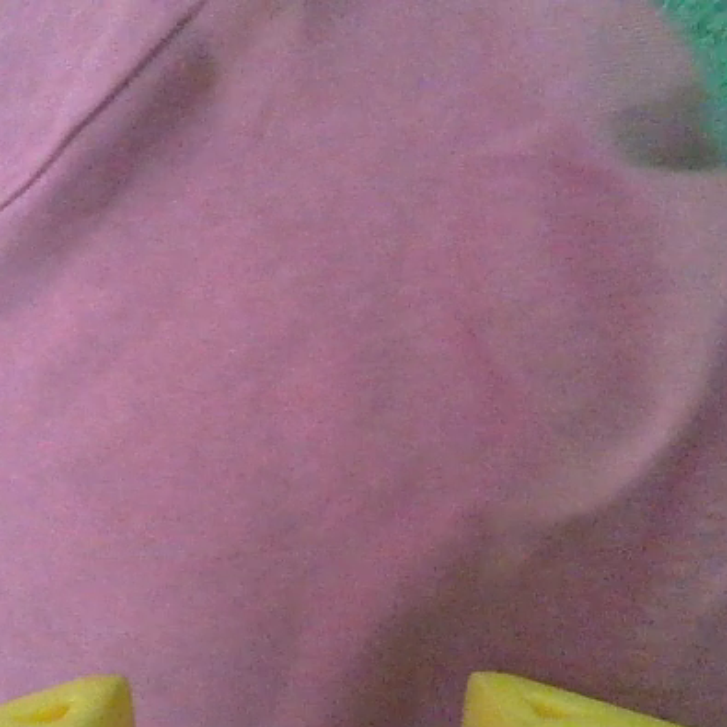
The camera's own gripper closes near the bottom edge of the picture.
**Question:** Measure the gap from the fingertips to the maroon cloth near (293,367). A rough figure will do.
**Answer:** 5cm

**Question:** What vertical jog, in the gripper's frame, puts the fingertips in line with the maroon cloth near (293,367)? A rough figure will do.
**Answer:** up 3cm

